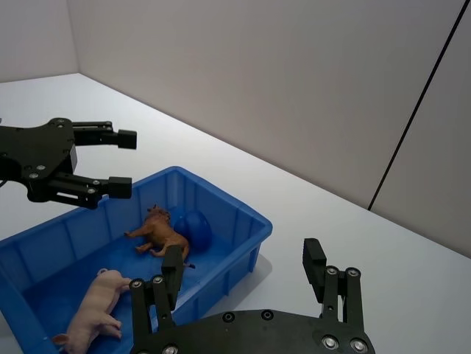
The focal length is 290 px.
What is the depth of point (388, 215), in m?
0.497
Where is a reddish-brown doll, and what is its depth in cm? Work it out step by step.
Position in the image: (163, 234)
Edge pixels: (141, 252), (174, 229)
Span in pixels = √((174 − 141)² + (252 − 229)²) = 40 px
Real span ≈ 4.9 cm
Depth = focal length × real span / span in pixels = 290 × 4.9 / 40 = 35.5 cm
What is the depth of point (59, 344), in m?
0.249
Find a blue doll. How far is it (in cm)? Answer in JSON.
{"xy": [195, 228], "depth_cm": 37.2}
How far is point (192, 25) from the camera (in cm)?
60.9
